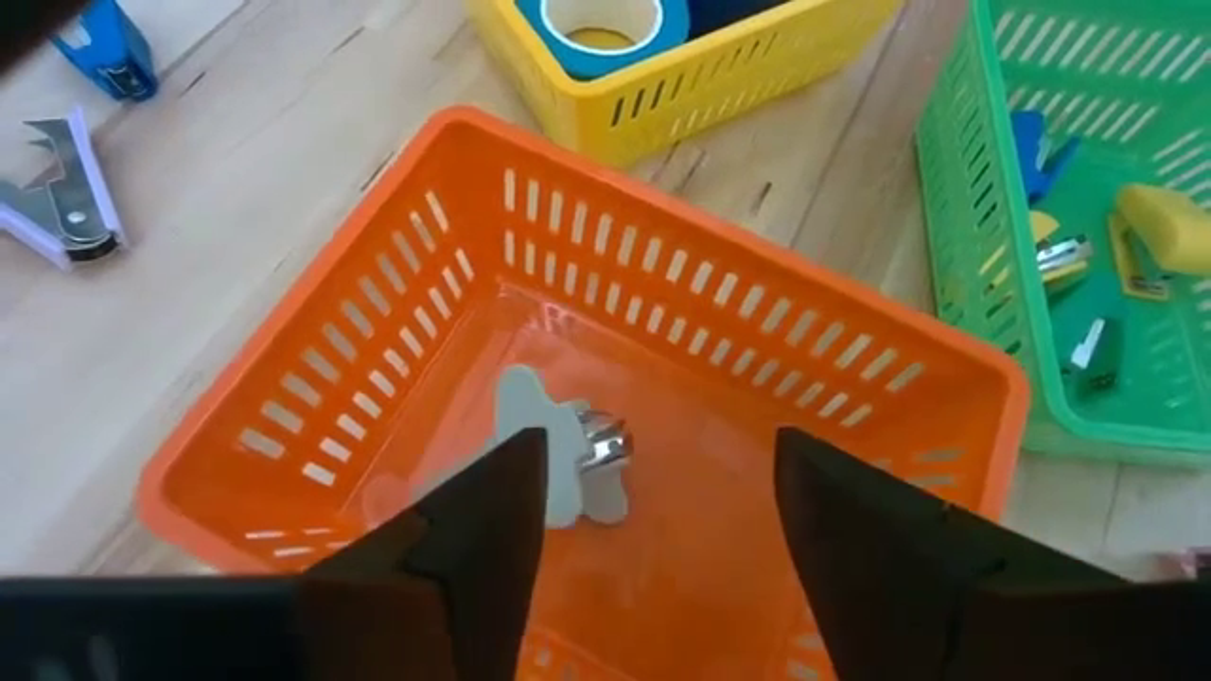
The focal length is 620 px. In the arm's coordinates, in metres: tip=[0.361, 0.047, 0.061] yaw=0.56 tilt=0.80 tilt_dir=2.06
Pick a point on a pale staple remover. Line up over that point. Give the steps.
Pale staple remover: pixel (562, 460)
Spot straight below the gripper: (630, 519)
Gap right in the picture ≈ -0.019 m
Gap up in the picture ≈ 0.006 m
Picture right, in the arm's axes = (cos(yaw), sin(yaw)) = (cos(0.56), sin(0.56)) = (0.847, 0.531)
Picture up, in the arm's axes = (-sin(yaw), cos(yaw)) = (-0.531, 0.847)
Move = gap right · picture right + gap up · picture up = -0.019 · (0.847, 0.531) + 0.006 · (-0.531, 0.847) = (-0.019, -0.005) m
Goal = tip + move = (0.361, 0.047) + (-0.019, -0.005) = (0.342, 0.042) m
Length of the move = √((-0.019)² + (-0.005)²) = 0.01965 m
Lined up before moving (within 0.02 m)? 0.01965 < 0.02, so yes
